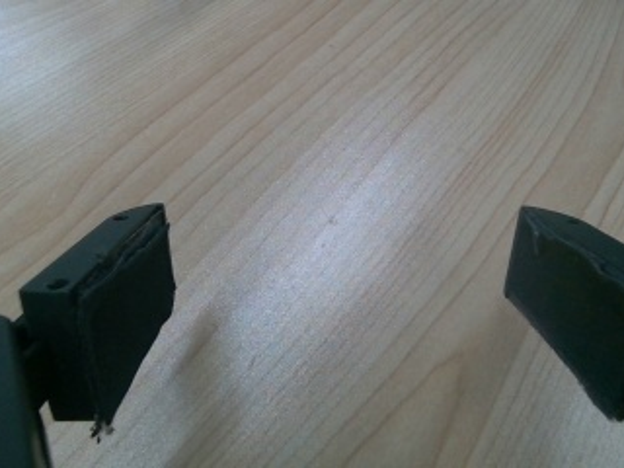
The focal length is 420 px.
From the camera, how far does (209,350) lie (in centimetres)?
11.8

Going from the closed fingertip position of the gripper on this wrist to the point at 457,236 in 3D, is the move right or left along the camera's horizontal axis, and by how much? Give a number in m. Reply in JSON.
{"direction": "right", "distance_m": 0.036}

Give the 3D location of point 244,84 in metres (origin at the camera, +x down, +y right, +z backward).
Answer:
(-0.059, -0.026, -0.166)

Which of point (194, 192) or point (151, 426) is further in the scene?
point (194, 192)

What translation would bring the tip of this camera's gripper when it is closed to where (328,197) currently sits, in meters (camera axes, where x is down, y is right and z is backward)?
(-0.014, -0.005, -0.030)

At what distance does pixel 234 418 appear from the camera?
10.9 centimetres

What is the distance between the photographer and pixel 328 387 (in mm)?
113

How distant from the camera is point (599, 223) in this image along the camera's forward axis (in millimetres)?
139

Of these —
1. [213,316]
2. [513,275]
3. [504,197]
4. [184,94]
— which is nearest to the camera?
[513,275]

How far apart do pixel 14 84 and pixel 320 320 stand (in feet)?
0.495

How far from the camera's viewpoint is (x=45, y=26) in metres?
0.181

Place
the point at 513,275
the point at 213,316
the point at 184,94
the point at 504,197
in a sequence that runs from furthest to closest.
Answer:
1. the point at 184,94
2. the point at 504,197
3. the point at 213,316
4. the point at 513,275

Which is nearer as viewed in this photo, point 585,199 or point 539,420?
point 539,420

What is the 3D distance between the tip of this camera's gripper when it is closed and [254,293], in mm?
35

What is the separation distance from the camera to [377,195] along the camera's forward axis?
0.143m

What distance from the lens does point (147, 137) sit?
6.02 inches

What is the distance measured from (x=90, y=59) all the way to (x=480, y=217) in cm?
16.3

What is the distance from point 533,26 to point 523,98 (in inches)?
1.88

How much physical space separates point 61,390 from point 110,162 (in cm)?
9.7

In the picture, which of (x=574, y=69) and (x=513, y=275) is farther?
(x=574, y=69)

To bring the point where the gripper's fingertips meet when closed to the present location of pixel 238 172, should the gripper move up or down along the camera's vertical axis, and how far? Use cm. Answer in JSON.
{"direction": "up", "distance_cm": 2.3}

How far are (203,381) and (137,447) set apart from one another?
2.2cm

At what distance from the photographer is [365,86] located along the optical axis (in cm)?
16.7

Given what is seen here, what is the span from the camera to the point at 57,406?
7.0 centimetres

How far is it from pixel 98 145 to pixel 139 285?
0.296ft

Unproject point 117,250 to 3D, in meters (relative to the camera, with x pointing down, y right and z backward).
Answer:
(0.003, -0.036, -0.078)

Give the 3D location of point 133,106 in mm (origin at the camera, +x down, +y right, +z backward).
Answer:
(-48, -67, -160)
